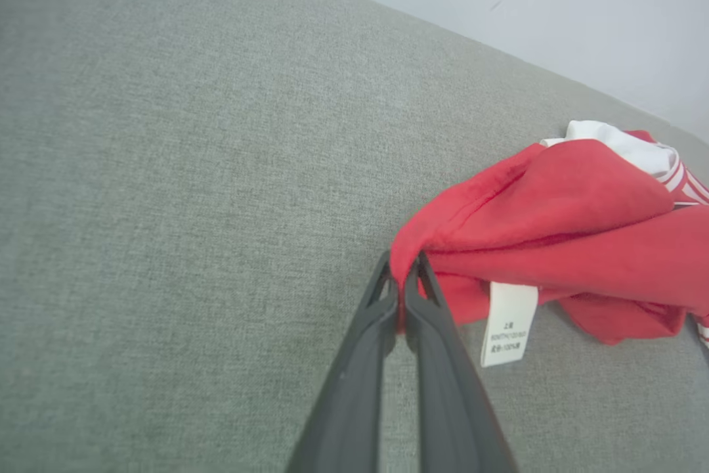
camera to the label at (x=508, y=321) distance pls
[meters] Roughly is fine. Maybe 0.13 meters.
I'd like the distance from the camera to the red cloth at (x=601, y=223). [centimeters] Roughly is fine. It's 16 centimeters away.
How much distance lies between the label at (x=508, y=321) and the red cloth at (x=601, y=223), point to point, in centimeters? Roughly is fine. I get 7 centimeters.
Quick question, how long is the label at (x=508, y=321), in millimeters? That's around 34 millimeters.
